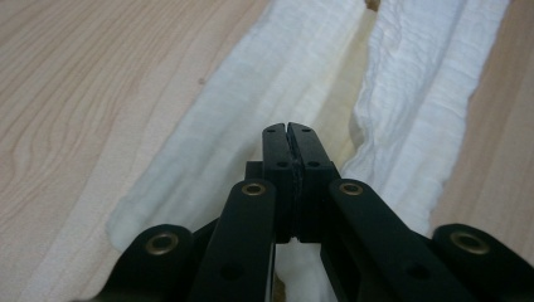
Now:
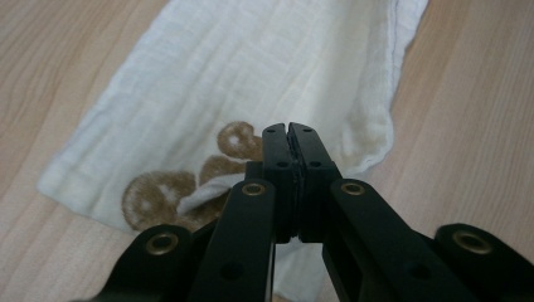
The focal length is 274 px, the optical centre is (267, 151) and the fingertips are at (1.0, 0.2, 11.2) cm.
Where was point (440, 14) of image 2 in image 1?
[500, 63]
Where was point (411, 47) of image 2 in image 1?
[473, 96]
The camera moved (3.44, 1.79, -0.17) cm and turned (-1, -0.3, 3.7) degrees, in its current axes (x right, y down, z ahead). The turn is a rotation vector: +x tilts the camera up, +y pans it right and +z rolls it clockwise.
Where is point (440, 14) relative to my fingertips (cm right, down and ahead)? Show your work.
In image 1: (500, 63)
Lens distortion: small
Corrected for the turn = (500, 63) rotated by (1, 0.3, -3.7) degrees = (498, 42)
Parallax in x = 498 - 440 = 58 px
Pixels from centre = 498 - 267 = 231 px
Depth = (focal length * move right - pixels from centre * move ahead) / parallax = (274 * 3.44 - 231 * (-0.17)) / 58 = (942.56 - (-39.27)) / 58 = 981.83 / 58 = 16.9 cm
Right of the camera = (x - centre x) * depth / focal length = (440 - 267) * 16.9 / 274 = 10.7 cm
Down from the camera = (y - centre y) * depth / focal length = (14 - 151) * 16.9 / 274 = -8.4 cm
From the fingertips = (right, down, depth) - fingertips = (10.7, -8.4, 16.9) - (1.0, 0.2, 11.2) = (9.7, -8.6, 5.7) cm
Would the fingertips close on that exact spot? no
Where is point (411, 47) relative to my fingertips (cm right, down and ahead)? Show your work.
In image 1: (473, 96)
Lens distortion: small
Corrected for the turn = (473, 96) rotated by (1, 0.3, -3.7) degrees = (472, 77)
Parallax in x = 472 - 411 = 61 px
Pixels from centre = 472 - 267 = 205 px
Depth = (focal length * move right - pixels from centre * move ahead) / parallax = (274 * 3.44 - 205 * (-0.17)) / 61 = (942.56 - (-34.85)) / 61 = 977.41 / 61 = 16.0 cm
Right of the camera = (x - centre x) * depth / focal length = (411 - 267) * 16.0 / 274 = 8.4 cm
Down from the camera = (y - centre y) * depth / focal length = (47 - 151) * 16.0 / 274 = -6.1 cm
From the fingertips = (right, down, depth) - fingertips = (8.4, -6.1, 16.0) - (1.0, 0.2, 11.2) = (7.4, -6.3, 4.8) cm
Would the fingertips close on that exact spot? no
